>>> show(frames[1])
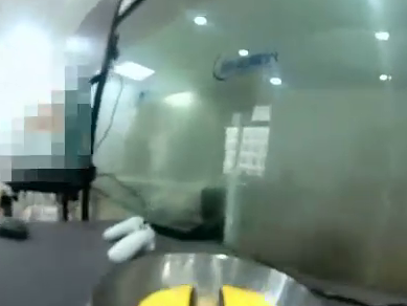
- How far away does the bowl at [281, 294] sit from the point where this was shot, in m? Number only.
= 0.185
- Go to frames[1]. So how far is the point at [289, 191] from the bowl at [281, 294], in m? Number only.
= 0.338
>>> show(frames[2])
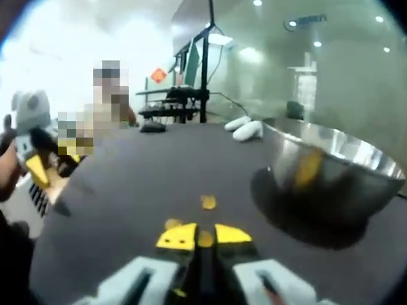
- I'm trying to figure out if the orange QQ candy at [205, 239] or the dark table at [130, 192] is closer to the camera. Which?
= orange QQ candy
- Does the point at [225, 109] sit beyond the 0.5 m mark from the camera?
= Yes.
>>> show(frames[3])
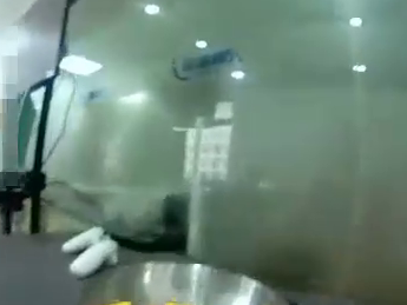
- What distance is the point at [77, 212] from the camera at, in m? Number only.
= 1.031
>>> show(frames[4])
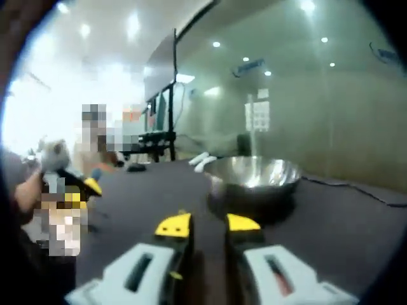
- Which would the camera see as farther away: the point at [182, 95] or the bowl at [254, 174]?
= point at [182, 95]
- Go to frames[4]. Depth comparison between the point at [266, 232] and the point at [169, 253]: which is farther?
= point at [266, 232]
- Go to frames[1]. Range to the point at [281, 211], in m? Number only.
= 0.502
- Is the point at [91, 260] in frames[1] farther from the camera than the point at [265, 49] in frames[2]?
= No.
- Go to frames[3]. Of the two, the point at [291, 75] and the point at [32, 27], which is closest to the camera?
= point at [291, 75]
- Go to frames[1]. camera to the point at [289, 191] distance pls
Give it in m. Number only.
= 0.495
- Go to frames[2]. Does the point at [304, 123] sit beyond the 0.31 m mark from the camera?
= No.
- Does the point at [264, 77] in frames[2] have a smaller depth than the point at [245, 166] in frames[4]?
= No.
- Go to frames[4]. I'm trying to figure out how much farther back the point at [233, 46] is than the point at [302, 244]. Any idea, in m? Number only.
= 0.520
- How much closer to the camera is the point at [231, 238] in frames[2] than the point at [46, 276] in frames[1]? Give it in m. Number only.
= 0.170
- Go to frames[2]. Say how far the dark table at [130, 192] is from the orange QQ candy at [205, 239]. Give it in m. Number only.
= 0.118
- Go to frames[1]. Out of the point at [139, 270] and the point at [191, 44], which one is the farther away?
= point at [191, 44]
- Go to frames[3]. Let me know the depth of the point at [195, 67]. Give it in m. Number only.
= 0.711
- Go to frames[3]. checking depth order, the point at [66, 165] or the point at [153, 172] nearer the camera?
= point at [153, 172]
